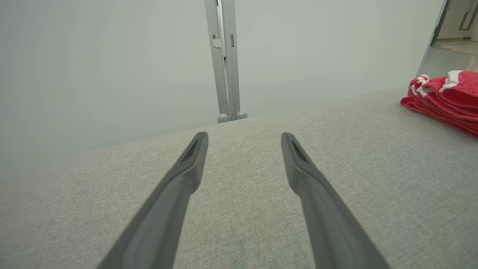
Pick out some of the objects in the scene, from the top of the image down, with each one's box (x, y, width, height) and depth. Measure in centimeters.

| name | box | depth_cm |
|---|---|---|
| white partition panel | [235, 0, 208, 117] | 62.5 |
| white partition panel | [0, 0, 219, 177] | 48.5 |

